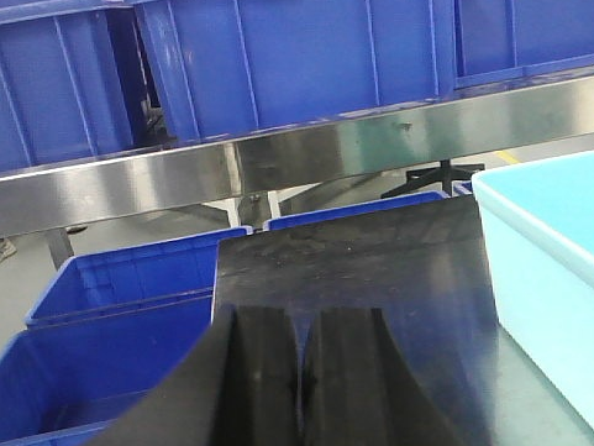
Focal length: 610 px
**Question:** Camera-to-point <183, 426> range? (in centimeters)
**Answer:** 7.6

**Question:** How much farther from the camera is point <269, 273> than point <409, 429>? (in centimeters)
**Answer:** 45.1

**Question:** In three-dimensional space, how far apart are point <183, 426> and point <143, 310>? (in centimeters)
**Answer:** 103.3

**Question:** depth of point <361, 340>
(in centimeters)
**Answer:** 10.3

